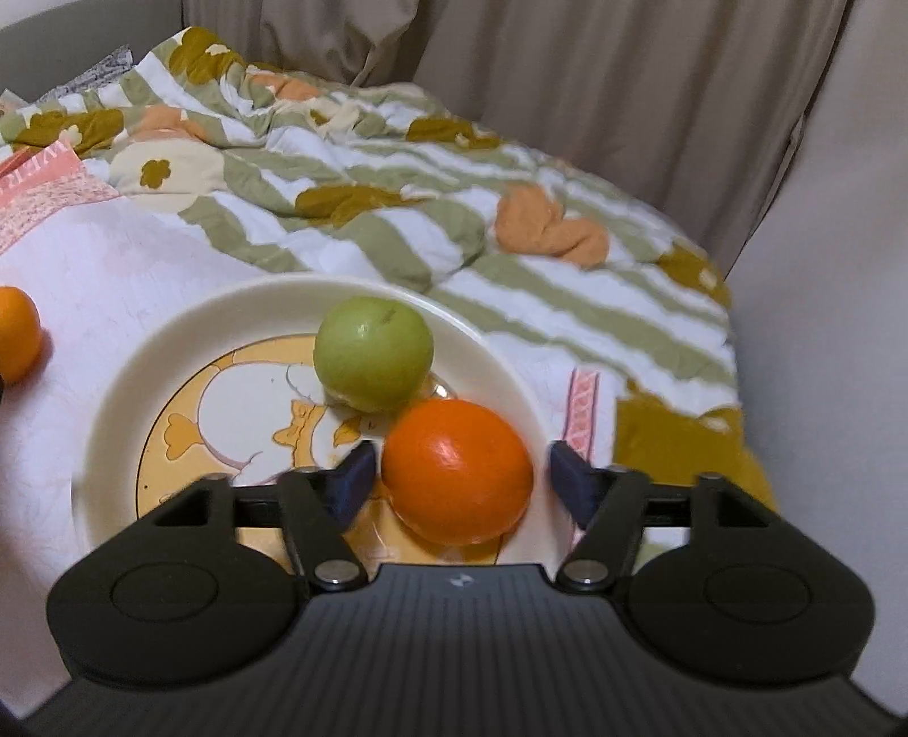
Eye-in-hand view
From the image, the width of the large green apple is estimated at 51mm.
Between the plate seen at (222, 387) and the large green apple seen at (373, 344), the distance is 83mm.
